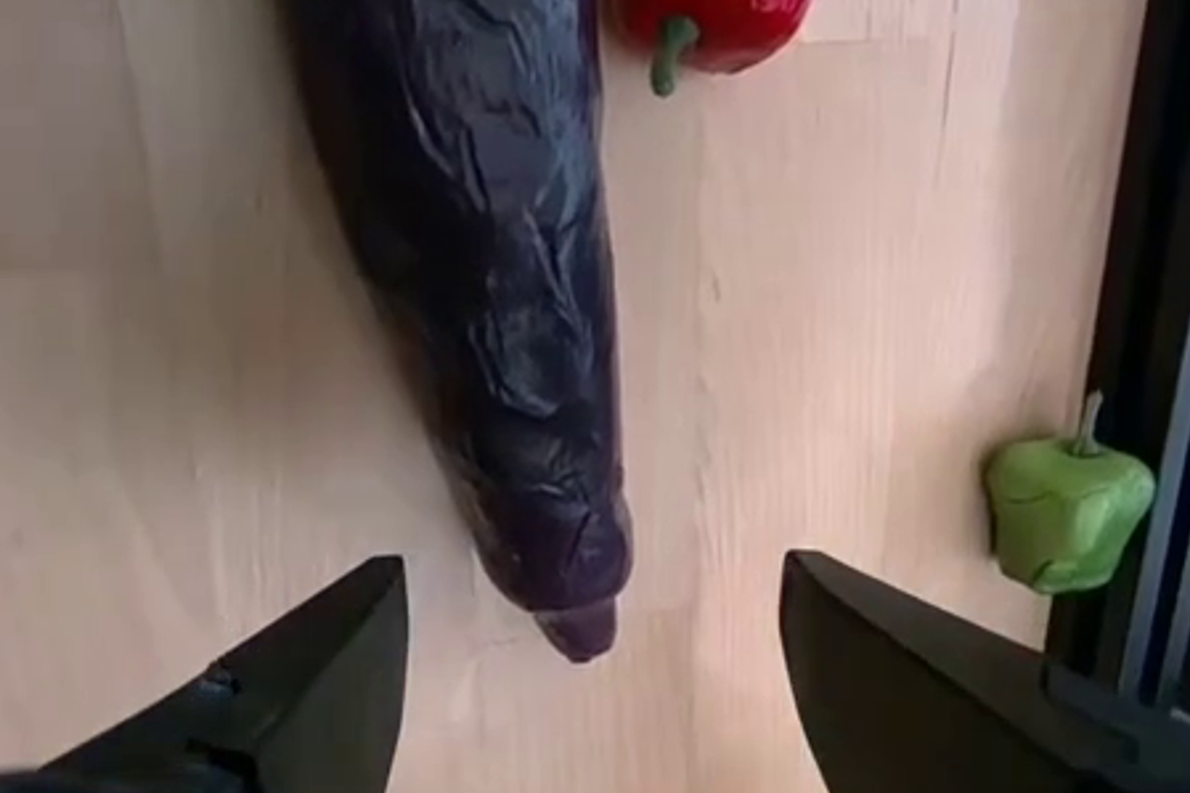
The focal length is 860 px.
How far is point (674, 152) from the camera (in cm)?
15.3
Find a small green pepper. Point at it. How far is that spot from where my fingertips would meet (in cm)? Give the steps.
Where the fingertips would meet: at (582, 603), depth ~ 10.9 cm
Small green pepper: at (1069, 505), depth ~ 17.5 cm
Ahead = object depth - fingertip depth = 17.5 - 10.9 = 6.6 cm
Right of the fingertips ~ 10.7 cm
Down from the fingertips ~ -0.9 cm
Distance = sqrt(ahead**2 + right**2 + down**2) = sqrt(6.6**2 + 10.7**2 + (-0.9)**2) = 12.6 cm
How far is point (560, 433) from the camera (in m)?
0.129
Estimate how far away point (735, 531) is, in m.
0.180
